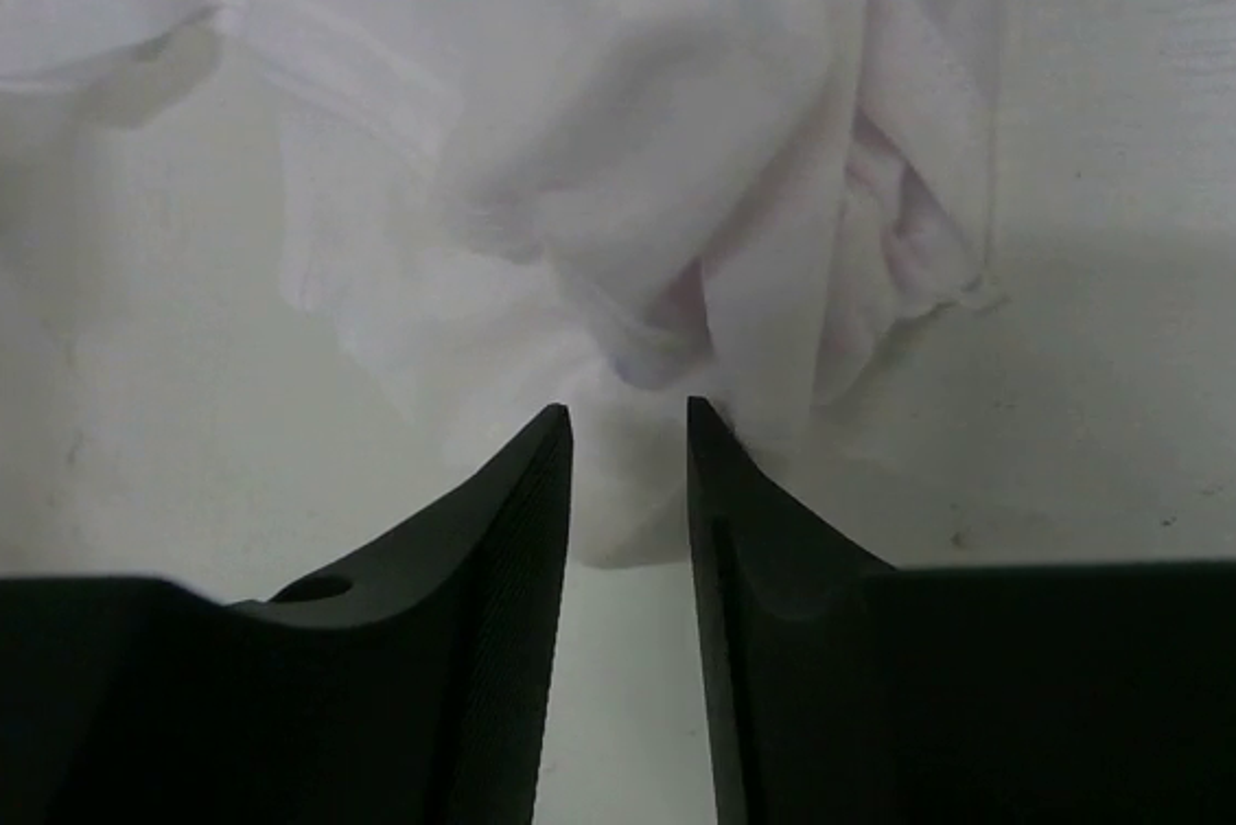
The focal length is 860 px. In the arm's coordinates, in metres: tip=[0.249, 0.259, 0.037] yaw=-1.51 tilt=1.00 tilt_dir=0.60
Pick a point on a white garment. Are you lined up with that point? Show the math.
White garment: pixel (663, 25)
Going straight down, the gripper lands at: (677, 406)
Offset right in the picture: about 0.008 m
Offset up in the picture: about 0.066 m
Picture right, in the arm's axes = (cos(yaw), sin(yaw)) = (cos(-1.51), sin(-1.51)) = (0.061, -0.998)
Picture up, in the arm's axes = (-sin(yaw), cos(yaw)) = (0.998, 0.061)
Move = offset right * picture right + offset up * picture up = 0.008 * (0.061, -0.998) + 0.066 * (0.998, 0.061) = (0.066, -0.004) m
Target = tip + move = (0.249, 0.259) + (0.066, -0.004) = (0.315, 0.255) m
Length of the move = sqrt(0.066^2 + (-0.004)^2) = 0.066 m
Lined up (within 0.02 m)? 0.066 >= 0.02, so no
